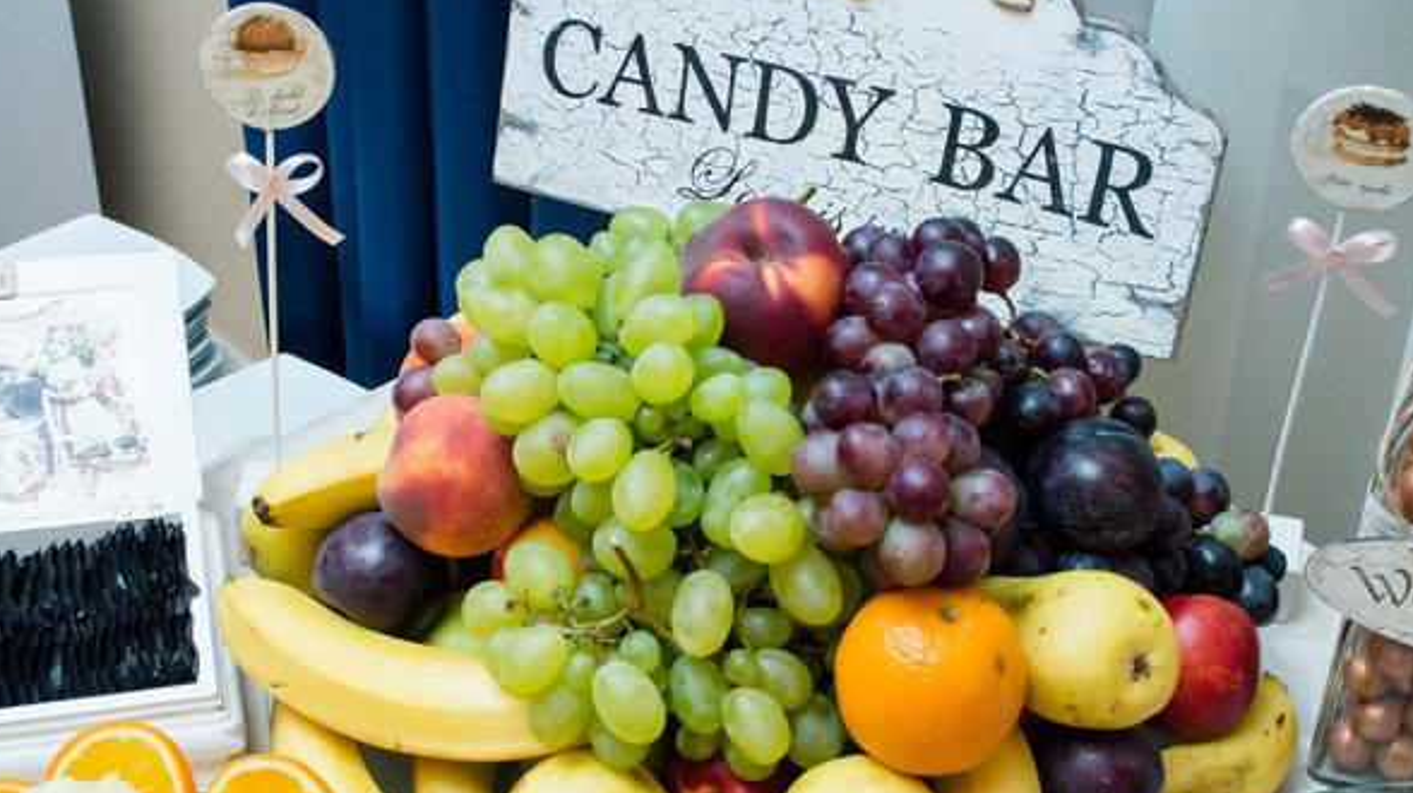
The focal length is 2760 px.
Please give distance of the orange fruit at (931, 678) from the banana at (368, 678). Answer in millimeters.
240 mm
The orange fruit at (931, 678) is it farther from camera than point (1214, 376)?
No
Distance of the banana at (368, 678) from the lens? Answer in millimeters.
1139 mm
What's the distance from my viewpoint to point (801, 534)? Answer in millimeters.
1080 mm
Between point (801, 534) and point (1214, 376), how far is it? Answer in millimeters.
485 mm
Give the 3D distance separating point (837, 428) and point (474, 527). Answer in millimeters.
164 mm
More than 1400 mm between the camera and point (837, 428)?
No
